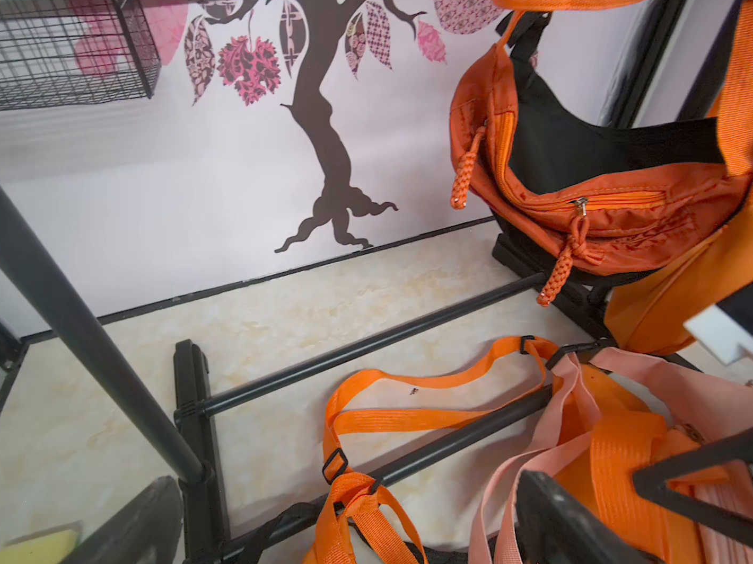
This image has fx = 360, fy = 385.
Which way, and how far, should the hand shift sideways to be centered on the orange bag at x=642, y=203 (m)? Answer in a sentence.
The TCP must translate sideways to align with the orange bag at x=642, y=203, by 0.274 m right.

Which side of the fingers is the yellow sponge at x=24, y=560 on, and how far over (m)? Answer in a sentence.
For the fingers to line up with the yellow sponge at x=24, y=560, the hand should shift 0.302 m left.

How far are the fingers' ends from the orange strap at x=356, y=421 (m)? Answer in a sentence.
The separation between the fingertips and the orange strap at x=356, y=421 measures 0.339 m.

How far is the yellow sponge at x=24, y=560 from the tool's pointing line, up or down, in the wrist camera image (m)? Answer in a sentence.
On the wrist cam picture, the yellow sponge at x=24, y=560 is away from where the fingers aim, vertically, by 0.271 m down.

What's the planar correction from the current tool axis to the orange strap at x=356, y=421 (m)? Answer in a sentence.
In the gripper's own frame, pointing the fingers straight at the orange strap at x=356, y=421 calls for a shift of 0.015 m right and 0.226 m down.

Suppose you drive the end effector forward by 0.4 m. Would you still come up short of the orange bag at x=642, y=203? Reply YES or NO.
NO

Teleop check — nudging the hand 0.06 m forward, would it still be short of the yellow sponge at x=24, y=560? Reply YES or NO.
YES

